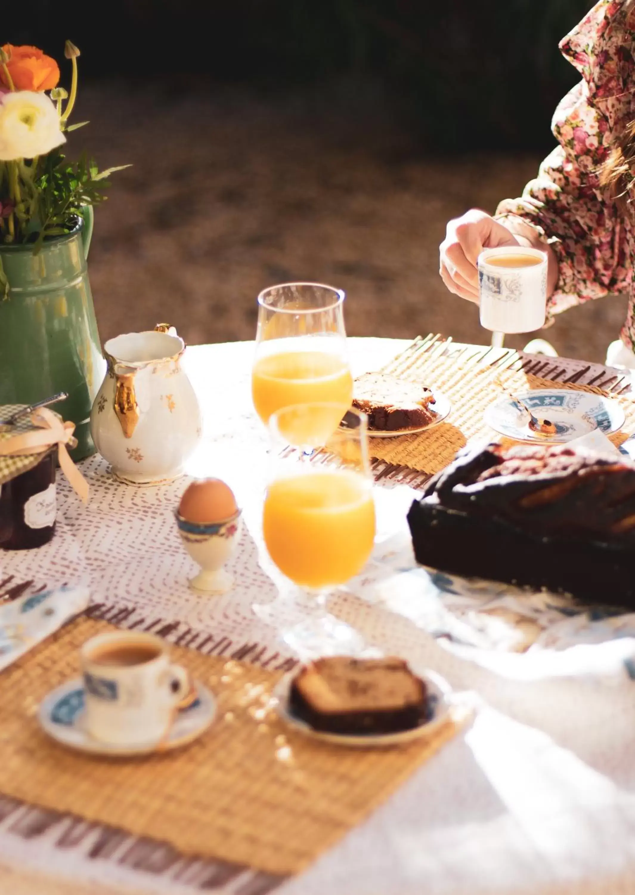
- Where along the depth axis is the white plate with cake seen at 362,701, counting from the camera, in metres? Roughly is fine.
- 1.23 m
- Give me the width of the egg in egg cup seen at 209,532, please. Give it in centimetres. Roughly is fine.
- 5 cm
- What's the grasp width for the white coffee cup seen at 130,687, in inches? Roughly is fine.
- 3 in
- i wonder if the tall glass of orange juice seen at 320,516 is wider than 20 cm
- nope
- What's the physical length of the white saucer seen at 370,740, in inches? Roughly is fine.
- 5 in
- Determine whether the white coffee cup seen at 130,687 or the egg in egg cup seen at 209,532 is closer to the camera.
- the white coffee cup
